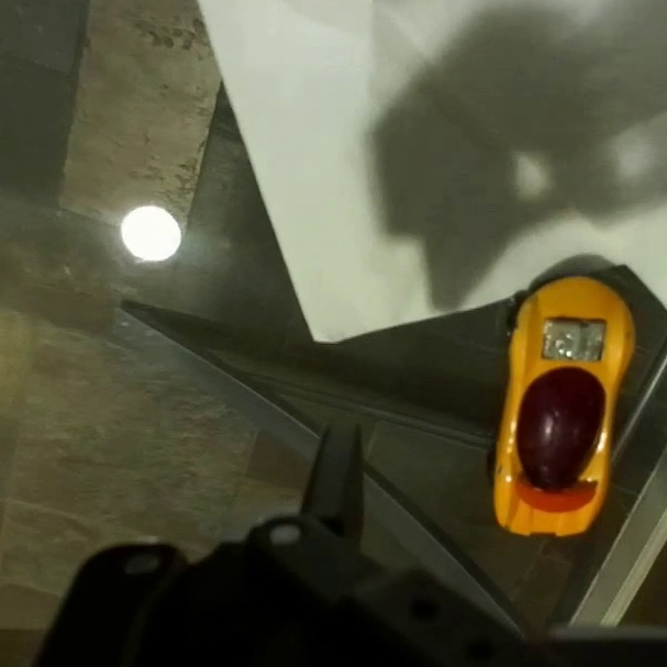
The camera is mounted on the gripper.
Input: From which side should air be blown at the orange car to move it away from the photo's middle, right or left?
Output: left
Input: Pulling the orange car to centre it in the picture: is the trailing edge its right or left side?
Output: right
